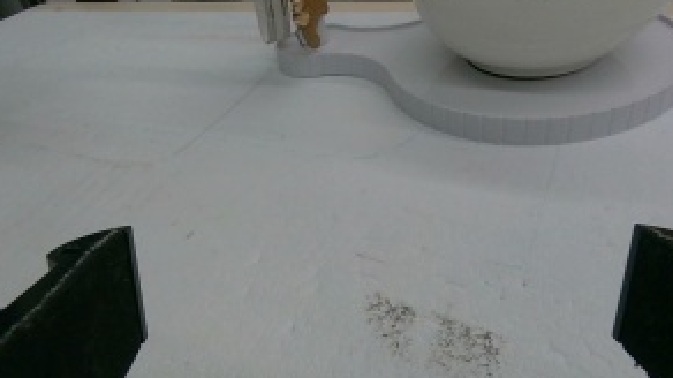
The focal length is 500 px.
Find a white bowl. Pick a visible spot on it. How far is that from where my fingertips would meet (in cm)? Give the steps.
Where the fingertips would meet: pixel (364, 254), depth ≈ 11.2 cm
White bowl: pixel (531, 10), depth ≈ 22.3 cm
Forward = object depth - fingertip depth = 22.3 - 11.2 = 11.1 cm
Right of the fingertips ≈ 8.3 cm
Down from the fingertips ≈ -10.2 cm
Straight-line distance = √(forward² + right² + down²) = √(11.1² + 8.3² + (-10.2)²) = 17.2 cm
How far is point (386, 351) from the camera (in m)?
0.175
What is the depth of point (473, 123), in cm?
25.7
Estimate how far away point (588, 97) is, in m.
0.249
